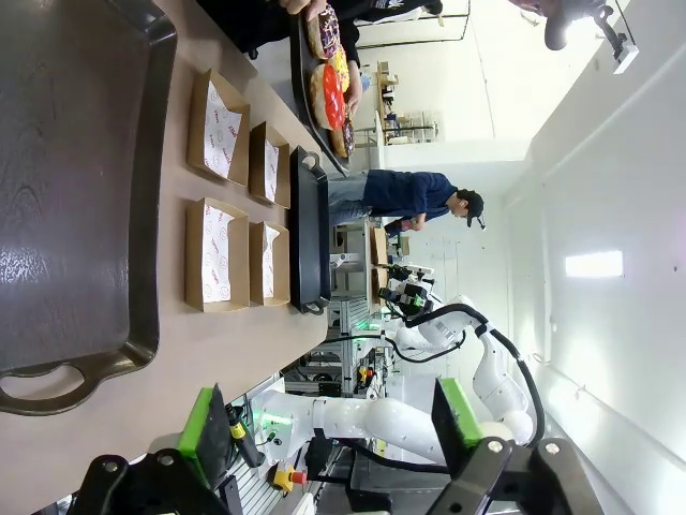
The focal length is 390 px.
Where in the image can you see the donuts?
(327, 70)

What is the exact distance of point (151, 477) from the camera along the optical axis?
0.275 feet

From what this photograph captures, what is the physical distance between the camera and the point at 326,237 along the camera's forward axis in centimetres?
112.3

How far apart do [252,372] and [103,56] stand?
546 millimetres

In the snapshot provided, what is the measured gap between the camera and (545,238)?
383.6 centimetres

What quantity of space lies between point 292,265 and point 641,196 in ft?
7.70

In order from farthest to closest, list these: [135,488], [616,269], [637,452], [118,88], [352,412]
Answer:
[616,269] > [637,452] > [352,412] > [118,88] > [135,488]

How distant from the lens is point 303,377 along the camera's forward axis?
2673mm

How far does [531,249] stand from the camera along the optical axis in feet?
14.47

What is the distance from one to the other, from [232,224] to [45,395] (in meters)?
0.39

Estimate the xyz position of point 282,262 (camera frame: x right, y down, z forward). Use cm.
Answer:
(-11.0, -0.6, 78.8)

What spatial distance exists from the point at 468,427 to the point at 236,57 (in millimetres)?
696

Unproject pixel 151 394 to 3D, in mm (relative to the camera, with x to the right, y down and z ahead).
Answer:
(-206, 144, 385)

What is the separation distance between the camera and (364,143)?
4.60 meters

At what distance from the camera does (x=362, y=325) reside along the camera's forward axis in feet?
9.76

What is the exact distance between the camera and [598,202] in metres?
2.55

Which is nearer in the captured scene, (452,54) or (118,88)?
(118,88)

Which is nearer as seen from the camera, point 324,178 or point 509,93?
point 324,178
